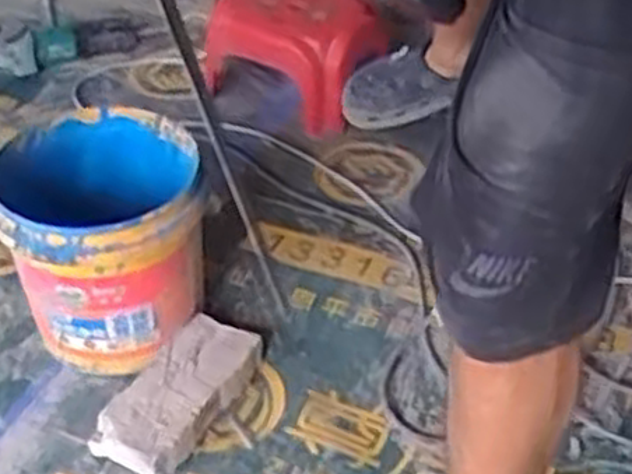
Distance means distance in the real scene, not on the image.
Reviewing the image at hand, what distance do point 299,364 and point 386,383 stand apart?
111 millimetres

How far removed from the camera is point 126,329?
3.817ft

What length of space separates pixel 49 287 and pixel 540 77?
2.381 ft

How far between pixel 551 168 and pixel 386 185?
35.38 inches

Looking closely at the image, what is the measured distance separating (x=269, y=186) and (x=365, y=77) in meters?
0.214

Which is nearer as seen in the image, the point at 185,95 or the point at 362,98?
the point at 362,98

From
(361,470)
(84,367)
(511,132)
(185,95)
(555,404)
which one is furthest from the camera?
(185,95)

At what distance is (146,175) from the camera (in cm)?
124.7

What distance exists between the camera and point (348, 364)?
4.067ft

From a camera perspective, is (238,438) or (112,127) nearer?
(238,438)

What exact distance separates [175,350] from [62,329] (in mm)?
134

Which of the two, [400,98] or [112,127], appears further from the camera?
[400,98]

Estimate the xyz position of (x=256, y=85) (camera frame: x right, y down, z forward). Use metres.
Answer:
(-0.099, -0.252, 1.674)

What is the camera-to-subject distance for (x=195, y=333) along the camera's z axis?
1.206 meters

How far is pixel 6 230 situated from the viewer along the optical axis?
1.092m

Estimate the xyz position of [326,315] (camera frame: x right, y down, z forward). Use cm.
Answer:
(1.4, 10.2, 129.7)

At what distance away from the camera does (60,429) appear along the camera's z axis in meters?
1.149

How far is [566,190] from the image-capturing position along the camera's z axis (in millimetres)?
613

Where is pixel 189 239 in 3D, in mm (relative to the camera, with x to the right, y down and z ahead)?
(-149, 3, 1171)

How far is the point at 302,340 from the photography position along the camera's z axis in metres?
1.261

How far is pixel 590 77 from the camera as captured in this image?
586mm

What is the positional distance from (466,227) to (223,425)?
591mm

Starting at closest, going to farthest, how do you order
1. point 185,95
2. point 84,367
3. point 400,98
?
point 84,367, point 400,98, point 185,95
